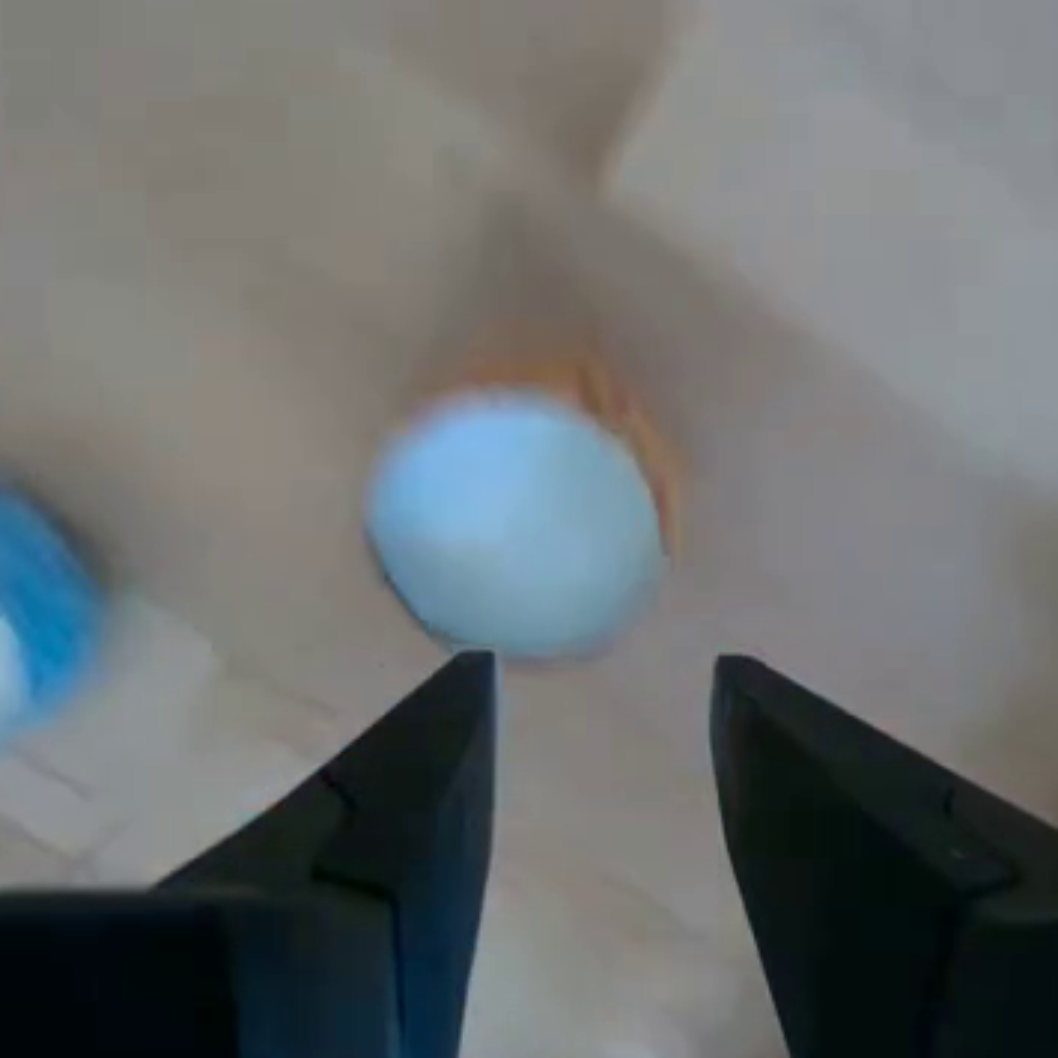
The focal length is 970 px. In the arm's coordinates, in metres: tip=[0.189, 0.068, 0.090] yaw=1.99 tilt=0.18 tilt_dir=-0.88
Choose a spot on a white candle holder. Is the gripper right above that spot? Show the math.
White candle holder: pixel (514, 526)
Spot straight below the gripper: (650, 477)
Error right in the image ≈ -0.026 m
Error up in the image ≈ -0.011 m
Image right, in the arm's axes = (cos(yaw), sin(yaw)) = (cos(1.99), sin(1.99)) = (-0.407, 0.913)
Image up, in the arm's axes = (-sin(yaw), cos(yaw)) = (-0.913, -0.407)
Move = error right × image right + error up × image up = -0.026 × (-0.407, 0.913) + (-0.011) × (-0.913, -0.407) = (0.021, -0.019) m
Target = tip + move = (0.189, 0.068) + (0.021, -0.019) = (0.210, 0.049) m
Distance to move = √(0.021² + (-0.019)²) = 0.028 m
Lined up (within 0.02 m)? 0.028 ≥ 0.02, so no
